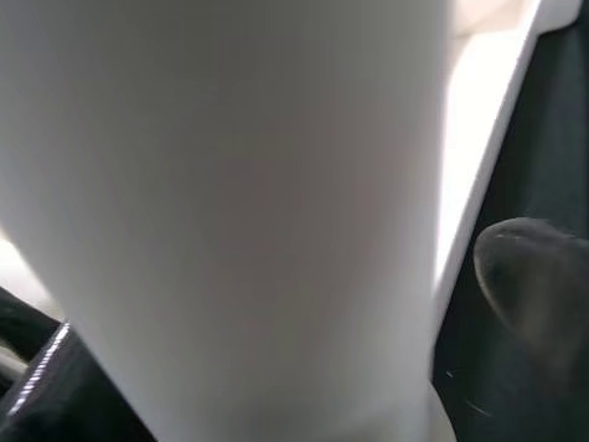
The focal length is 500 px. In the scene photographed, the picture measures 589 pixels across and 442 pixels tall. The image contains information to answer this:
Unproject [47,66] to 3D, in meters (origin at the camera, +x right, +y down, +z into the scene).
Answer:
(-0.022, -0.014, 0.044)

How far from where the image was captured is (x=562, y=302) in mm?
72

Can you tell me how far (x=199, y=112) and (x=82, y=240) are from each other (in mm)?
20

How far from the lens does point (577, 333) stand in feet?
0.22

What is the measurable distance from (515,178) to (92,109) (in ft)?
0.65

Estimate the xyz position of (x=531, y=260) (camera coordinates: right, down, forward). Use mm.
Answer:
(39, 6, 81)

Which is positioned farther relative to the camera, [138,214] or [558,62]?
[558,62]

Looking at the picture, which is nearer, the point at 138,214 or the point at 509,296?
the point at 138,214

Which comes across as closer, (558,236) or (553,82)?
(558,236)

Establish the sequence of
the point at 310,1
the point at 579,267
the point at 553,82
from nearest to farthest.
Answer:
1. the point at 310,1
2. the point at 579,267
3. the point at 553,82

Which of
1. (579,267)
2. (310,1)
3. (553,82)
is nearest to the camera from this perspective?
(310,1)

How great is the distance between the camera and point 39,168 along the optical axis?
0.05m

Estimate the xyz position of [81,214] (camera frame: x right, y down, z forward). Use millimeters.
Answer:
(-22, -1, 52)

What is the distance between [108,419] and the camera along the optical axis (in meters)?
0.06

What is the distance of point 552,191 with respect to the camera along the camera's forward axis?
199 mm

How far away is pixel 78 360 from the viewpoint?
6.5 cm

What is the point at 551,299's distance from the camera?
0.244 ft

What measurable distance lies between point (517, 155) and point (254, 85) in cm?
20.3

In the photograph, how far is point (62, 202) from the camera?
0.05 metres

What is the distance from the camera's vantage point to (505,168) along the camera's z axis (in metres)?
0.21

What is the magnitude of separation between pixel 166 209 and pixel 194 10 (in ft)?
0.06

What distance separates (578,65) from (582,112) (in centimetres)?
5.3
